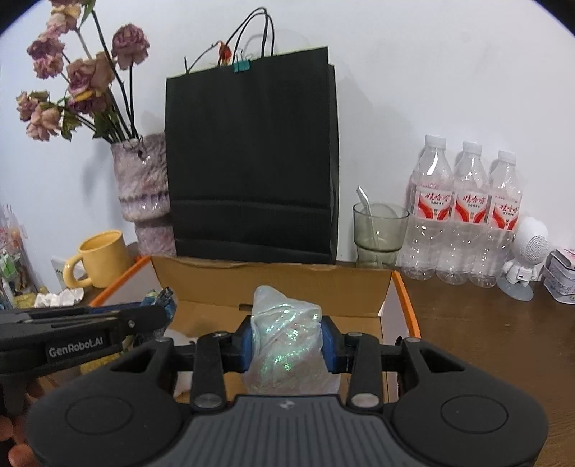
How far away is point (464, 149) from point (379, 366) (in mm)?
385

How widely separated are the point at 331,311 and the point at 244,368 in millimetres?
252

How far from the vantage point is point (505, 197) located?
0.970 ft

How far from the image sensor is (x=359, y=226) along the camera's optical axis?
0.378m

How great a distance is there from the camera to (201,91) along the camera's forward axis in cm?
30.8

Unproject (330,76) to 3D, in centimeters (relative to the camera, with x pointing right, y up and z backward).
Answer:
(4.9, 21.5, -26.0)

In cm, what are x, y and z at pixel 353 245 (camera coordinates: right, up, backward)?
(11.2, 2.3, -45.6)

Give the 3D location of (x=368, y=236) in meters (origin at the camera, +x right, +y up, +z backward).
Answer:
(0.115, 0.031, -0.373)

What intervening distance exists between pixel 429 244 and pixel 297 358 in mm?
337

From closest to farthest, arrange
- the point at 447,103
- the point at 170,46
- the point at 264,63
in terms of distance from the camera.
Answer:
the point at 264,63, the point at 447,103, the point at 170,46

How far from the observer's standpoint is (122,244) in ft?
1.382

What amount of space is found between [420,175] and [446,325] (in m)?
0.211

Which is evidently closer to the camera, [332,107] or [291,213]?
[332,107]

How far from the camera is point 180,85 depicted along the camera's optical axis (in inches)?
12.15

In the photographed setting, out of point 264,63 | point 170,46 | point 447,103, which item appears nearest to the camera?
point 264,63

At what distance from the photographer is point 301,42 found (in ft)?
1.065

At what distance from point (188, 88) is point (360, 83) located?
0.257m

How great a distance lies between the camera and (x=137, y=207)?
1.332ft

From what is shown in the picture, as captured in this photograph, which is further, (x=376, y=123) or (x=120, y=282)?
(x=376, y=123)

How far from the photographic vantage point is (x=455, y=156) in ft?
1.115

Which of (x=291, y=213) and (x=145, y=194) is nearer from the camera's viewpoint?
(x=291, y=213)

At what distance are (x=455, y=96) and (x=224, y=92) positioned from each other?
1.134 ft

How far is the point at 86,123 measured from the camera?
13.15 inches
